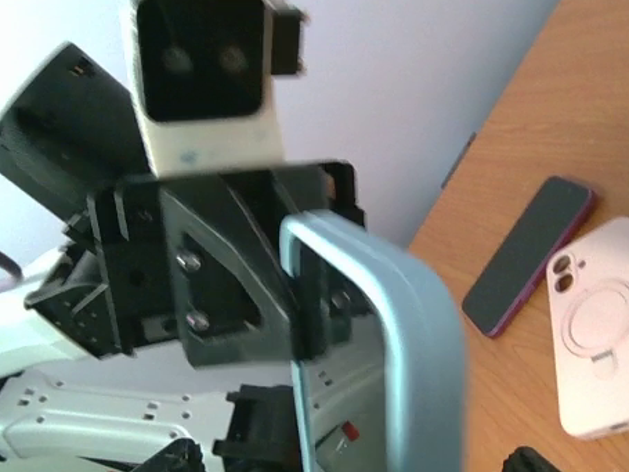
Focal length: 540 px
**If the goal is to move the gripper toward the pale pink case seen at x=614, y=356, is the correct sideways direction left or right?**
right

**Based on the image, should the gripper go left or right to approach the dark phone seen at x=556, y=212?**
right

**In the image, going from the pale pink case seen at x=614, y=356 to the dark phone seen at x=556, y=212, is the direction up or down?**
up

